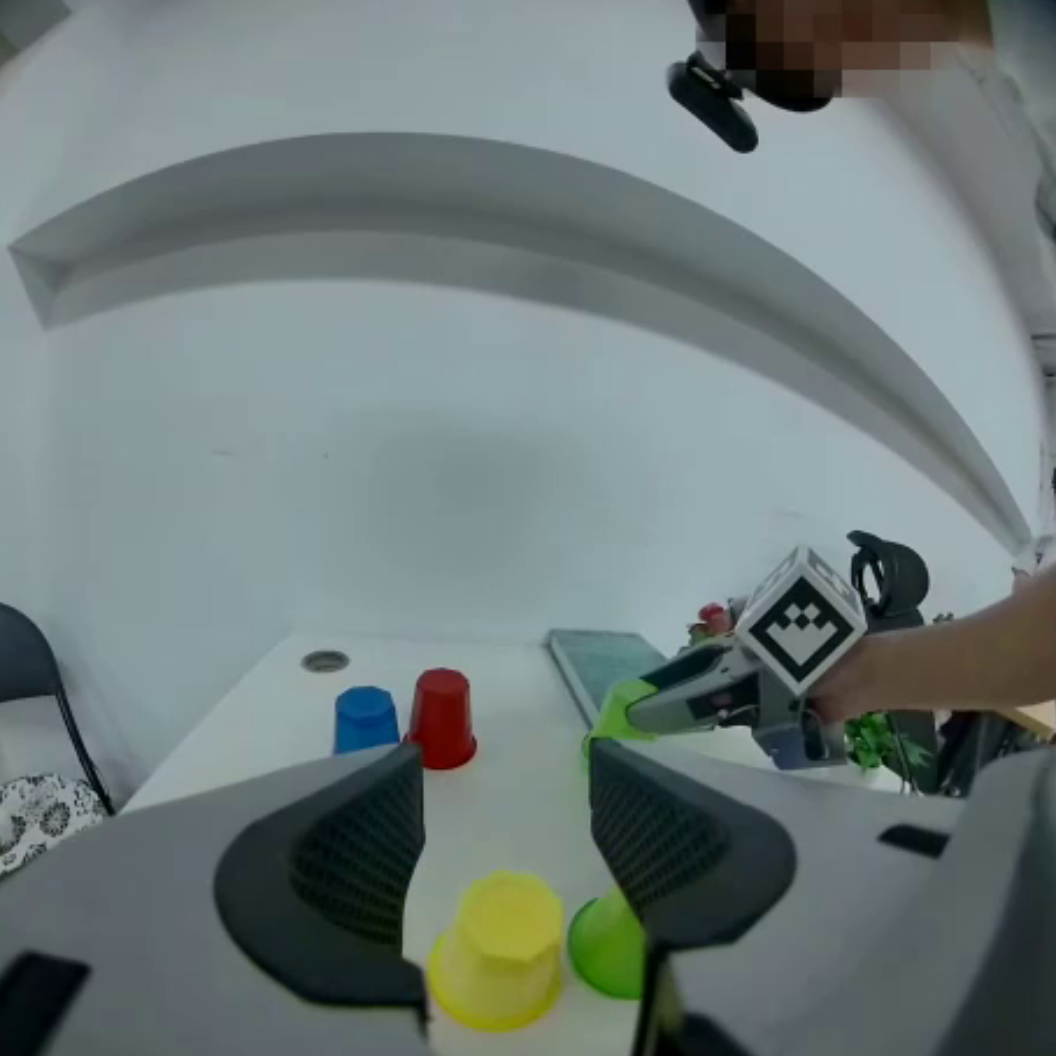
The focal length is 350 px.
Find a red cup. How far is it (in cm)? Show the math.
Position in the image: (440, 712)
Endpoints: (412, 718), (471, 718)
Size in the image = 471 - 412 = 59 px
Physical size ≈ 5.3 cm
Distance from the camera = focal length * physical size / size in the image = 350 * 5.3 / 59 = 31.4 cm
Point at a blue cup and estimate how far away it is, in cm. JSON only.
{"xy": [361, 712], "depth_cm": 25.2}
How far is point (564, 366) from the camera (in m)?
0.503
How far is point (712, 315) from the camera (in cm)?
51.2
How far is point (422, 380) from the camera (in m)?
0.478
